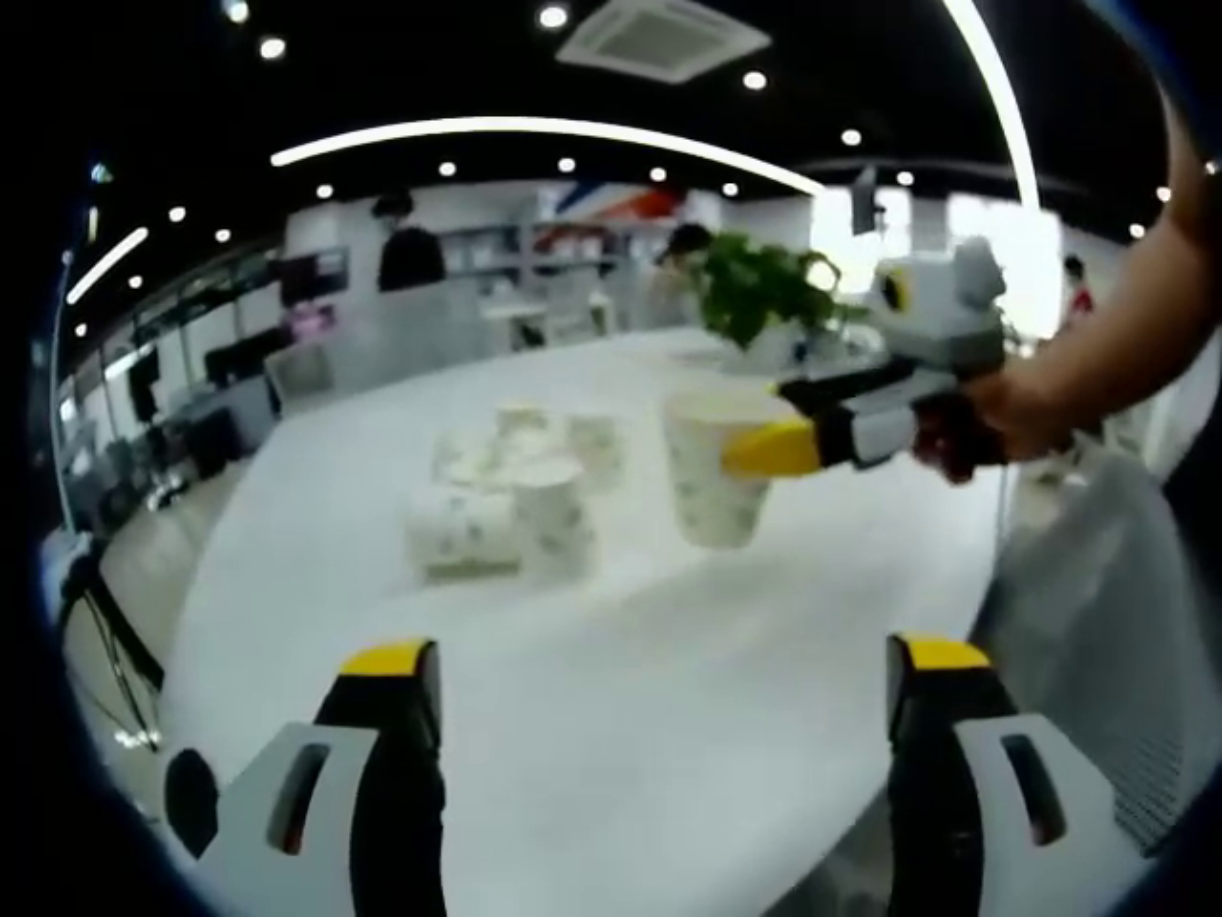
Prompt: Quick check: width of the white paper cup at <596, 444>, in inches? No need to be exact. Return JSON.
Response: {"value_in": 2}

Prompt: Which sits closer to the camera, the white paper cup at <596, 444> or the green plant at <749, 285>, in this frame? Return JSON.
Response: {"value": "white paper cup"}

